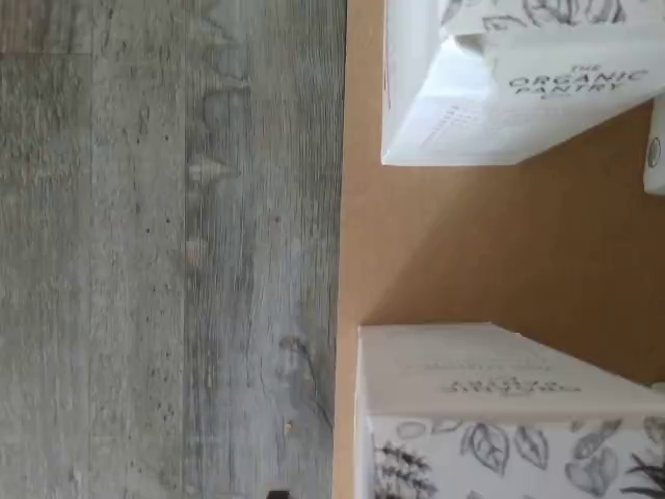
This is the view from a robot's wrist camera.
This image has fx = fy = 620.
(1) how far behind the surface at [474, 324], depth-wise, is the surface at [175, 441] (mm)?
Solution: around 82 millimetres
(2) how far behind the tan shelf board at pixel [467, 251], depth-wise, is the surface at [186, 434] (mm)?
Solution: around 72 millimetres
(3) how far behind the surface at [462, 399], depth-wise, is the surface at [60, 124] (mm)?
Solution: around 237 millimetres
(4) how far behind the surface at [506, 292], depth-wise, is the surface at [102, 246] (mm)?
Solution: around 69 millimetres
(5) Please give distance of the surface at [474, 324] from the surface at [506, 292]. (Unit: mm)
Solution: around 25 millimetres
